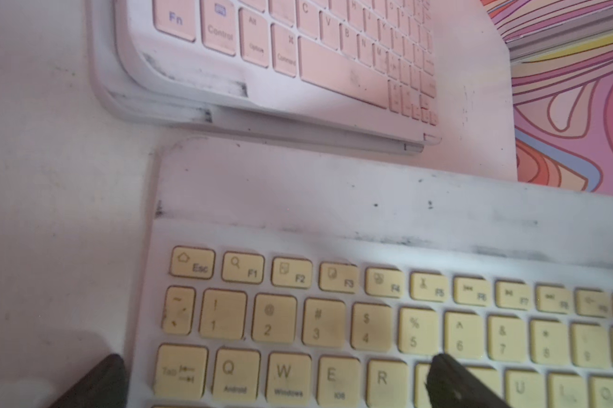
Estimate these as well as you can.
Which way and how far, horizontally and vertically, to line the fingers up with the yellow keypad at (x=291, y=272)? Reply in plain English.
Needs 0.2 inches right and 0.7 inches up to point at the yellow keypad at (x=291, y=272).
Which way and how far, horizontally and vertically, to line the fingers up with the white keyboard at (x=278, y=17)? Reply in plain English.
Needs 0.1 inches right and 3.6 inches up to point at the white keyboard at (x=278, y=17).
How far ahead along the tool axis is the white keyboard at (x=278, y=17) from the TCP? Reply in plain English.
3.5 inches.
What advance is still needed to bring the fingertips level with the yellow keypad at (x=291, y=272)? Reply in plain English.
About 0.9 inches along the axis.
